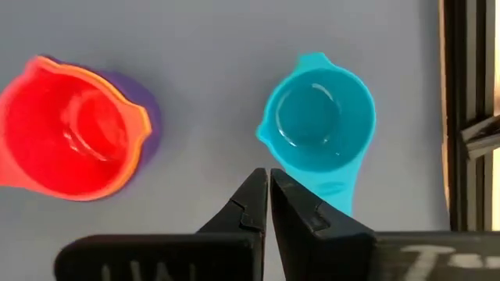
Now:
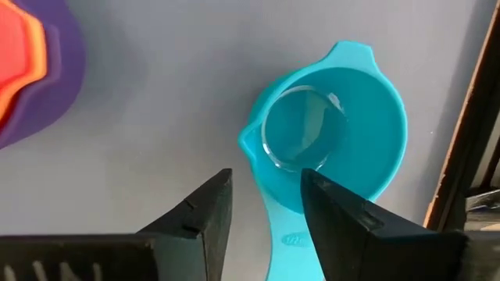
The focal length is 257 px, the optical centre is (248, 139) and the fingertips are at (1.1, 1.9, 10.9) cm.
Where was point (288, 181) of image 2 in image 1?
[300, 152]
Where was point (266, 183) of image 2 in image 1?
[283, 158]
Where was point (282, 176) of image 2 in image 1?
[295, 150]
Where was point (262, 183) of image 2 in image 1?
[280, 158]
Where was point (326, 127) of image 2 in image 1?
[326, 108]
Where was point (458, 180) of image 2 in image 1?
[455, 119]
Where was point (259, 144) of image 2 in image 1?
[275, 132]
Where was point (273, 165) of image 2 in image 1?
[287, 143]
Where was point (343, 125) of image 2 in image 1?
[337, 104]
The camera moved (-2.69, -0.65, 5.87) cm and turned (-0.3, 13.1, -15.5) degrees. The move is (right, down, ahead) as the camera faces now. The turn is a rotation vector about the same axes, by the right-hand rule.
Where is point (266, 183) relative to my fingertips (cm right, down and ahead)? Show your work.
In image 1: (283, 158)
Lens distortion: small
Without the rotation = (283, 158) rotated by (0.3, -13.1, 15.5) degrees = (219, 157)
Disparity in x = 219 - 266 = -47 px
Pixels from centre = 219 - 248 = -29 px
Depth = (focal length × move right - pixels from centre × move ahead) / disparity = (257 × (-2.69) - (-29) × 5.87) / (-47) = (-691.33 - (-170.23)) / (-47) = -521.1 / (-47) = 11.1 cm
Right of the camera = (x - centre x) × depth / focal length = (266 - 248) × 11.1 / 257 = 0.8 cm
Down from the camera = (y - centre y) × depth / focal length = (183 - 139) × 11.1 / 257 = 1.9 cm
Offset = (right, down, depth) - fingertips = (0.8, 1.9, 11.1) - (1.1, 1.9, 10.9) = (-0.3, 0.0, 0.2) cm
Between the fingers? yes
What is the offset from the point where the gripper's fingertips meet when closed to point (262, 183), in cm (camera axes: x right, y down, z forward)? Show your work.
In image 1: (280, 158)
Lens distortion: small
Without the rotation = (280, 158) rotated by (0.3, -13.1, 15.5) degrees = (216, 157)
Disparity in x = 216 - 262 = -46 px
Pixels from centre = 216 - 248 = -32 px
Depth = (focal length × move right - pixels from centre × move ahead) / disparity = (257 × (-2.69) - (-32) × 5.87) / (-46) = (-691.33 - (-187.84)) / (-46) = -503.49 / (-46) = 10.9 cm
Right of the camera = (x - centre x) × depth / focal length = (262 - 248) × 10.9 / 257 = 0.6 cm
Down from the camera = (y - centre y) × depth / focal length = (183 - 139) × 10.9 / 257 = 1.9 cm
Offset = (right, down, depth) - fingertips = (0.6, 1.9, 10.9) - (1.1, 1.9, 10.9) = (-0.5, 0.0, 0.0) cm
Between the fingers? yes
